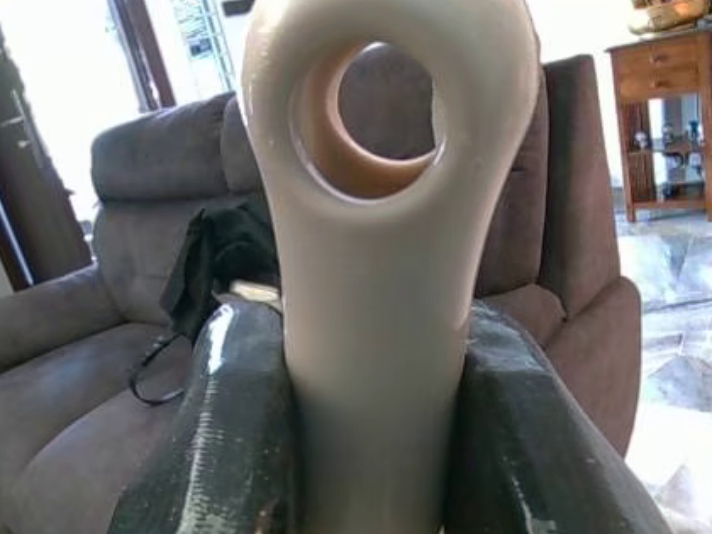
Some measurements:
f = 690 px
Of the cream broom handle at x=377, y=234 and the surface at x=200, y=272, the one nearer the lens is the cream broom handle at x=377, y=234.
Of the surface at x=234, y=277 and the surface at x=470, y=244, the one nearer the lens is the surface at x=470, y=244.
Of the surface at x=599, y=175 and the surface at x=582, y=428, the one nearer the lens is the surface at x=582, y=428.
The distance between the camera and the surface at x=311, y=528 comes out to 82 millimeters.
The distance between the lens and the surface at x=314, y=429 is 77 millimeters.
